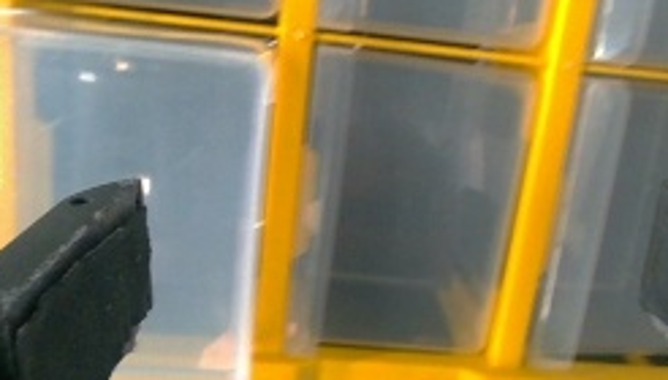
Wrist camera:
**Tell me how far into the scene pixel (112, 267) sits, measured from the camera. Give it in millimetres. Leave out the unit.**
85

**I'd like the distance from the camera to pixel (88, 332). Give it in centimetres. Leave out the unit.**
8

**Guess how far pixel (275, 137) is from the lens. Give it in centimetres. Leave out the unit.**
21

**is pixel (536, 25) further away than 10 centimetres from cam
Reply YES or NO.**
YES

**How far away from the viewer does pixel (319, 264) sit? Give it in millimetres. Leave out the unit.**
224

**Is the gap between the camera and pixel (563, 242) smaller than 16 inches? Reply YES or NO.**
YES

